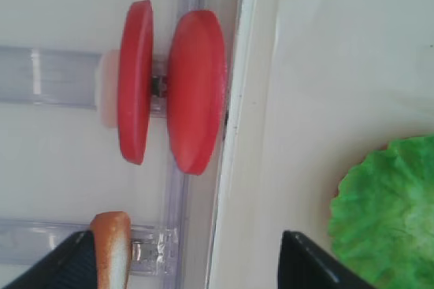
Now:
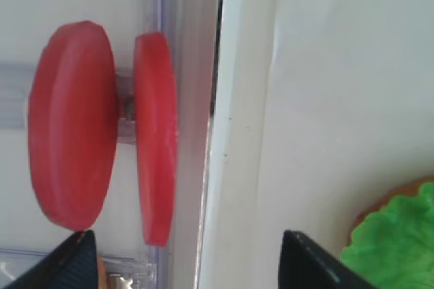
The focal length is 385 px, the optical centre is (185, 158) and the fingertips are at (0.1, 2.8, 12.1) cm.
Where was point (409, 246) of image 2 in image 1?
[384, 196]
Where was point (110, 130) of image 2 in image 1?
[148, 105]
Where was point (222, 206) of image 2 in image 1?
[234, 174]
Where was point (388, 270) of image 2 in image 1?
[369, 218]
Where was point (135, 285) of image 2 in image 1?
[154, 251]
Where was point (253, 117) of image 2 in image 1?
[259, 94]
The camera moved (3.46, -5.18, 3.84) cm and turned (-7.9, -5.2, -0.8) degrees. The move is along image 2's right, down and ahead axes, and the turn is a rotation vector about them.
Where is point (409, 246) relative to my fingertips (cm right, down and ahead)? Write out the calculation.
In image 1: (384, 196)
Lens distortion: small
Corrected for the turn = (384, 196) rotated by (7.9, 5.2, 0.8) degrees = (429, 147)
Disparity in y = 147 - 246 = -99 px
Pixels from centre = 147 - 158 = -11 px
Depth = (focal length * move down - pixels from centre * move ahead) / disparity = (385 * (-5.18) - (-11) * 3.84) / (-99) = (-1994.3 - (-42.24)) / (-99) = -1952.06 / (-99) = 19.7 cm
Right of the camera = (x - centre x) * depth / focal length = (409 - 185) * 19.7 / 385 = 11.5 cm
Down from the camera = (y - centre y) * depth / focal length = (246 - 158) * 19.7 / 385 = 4.5 cm
Offset = (right, down, depth) - fingertips = (11.5, 4.5, 19.7) - (0.1, 2.8, 12.1) = (11.4, 1.7, 7.6) cm
Would the fingertips close on that exact spot? no
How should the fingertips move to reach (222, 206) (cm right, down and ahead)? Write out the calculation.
In image 1: (234, 174)
Lens distortion: small
Corrected for the turn = (234, 174) rotated by (7.9, 5.2, 0.8) degrees = (270, 122)
Disparity in y = 122 - 206 = -84 px
Pixels from centre = 122 - 158 = -36 px
Depth = (focal length * move down - pixels from centre * move ahead) / disparity = (385 * (-5.18) - (-36) * 3.84) / (-84) = (-1994.3 - (-138.24)) / (-84) = -1856.06 / (-84) = 22.1 cm
Right of the camera = (x - centre x) * depth / focal length = (222 - 185) * 22.1 / 385 = 2.1 cm
Down from the camera = (y - centre y) * depth / focal length = (206 - 158) * 22.1 / 385 = 2.8 cm
Offset = (right, down, depth) - fingertips = (2.1, 2.8, 22.1) - (0.1, 2.8, 12.1) = (2.0, 0.0, 10.0) cm
Would the fingertips close on that exact spot? no
